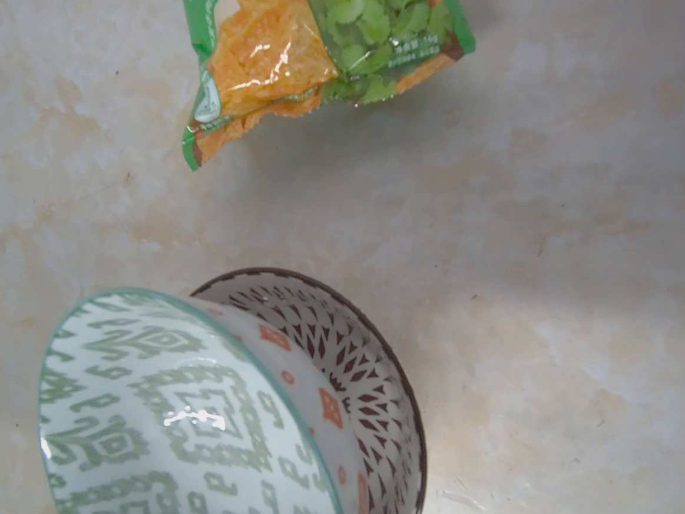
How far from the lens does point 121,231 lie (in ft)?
0.810

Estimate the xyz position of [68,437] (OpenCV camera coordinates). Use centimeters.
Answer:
(-9.4, 5.7, 12.8)

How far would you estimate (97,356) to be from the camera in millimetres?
123

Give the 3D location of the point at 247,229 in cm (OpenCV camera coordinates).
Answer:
(-5.0, -1.2, 21.1)

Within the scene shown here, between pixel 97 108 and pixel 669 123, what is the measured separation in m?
0.289

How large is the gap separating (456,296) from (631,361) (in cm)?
6.6

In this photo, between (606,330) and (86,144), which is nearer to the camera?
(606,330)

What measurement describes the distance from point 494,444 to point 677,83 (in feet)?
0.456

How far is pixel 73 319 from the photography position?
0.116 metres

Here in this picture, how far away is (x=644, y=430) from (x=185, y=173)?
24.0 centimetres

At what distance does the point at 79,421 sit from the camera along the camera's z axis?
129 millimetres

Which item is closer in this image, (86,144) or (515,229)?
(515,229)

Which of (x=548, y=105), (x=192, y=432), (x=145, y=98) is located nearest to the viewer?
(x=192, y=432)

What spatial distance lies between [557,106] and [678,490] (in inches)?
5.48

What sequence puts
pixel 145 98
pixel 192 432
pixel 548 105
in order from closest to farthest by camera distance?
pixel 192 432 < pixel 548 105 < pixel 145 98

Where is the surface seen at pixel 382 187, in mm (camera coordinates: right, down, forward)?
(18, -28, 183)

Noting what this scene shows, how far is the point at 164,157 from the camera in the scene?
234 mm

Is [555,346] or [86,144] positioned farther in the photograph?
[86,144]

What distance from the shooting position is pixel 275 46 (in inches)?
6.18

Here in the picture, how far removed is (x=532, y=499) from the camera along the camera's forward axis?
0.507ft

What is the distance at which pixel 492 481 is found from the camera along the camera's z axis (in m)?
0.160

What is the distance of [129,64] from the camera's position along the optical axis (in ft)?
0.802

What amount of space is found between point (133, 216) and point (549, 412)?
241 mm
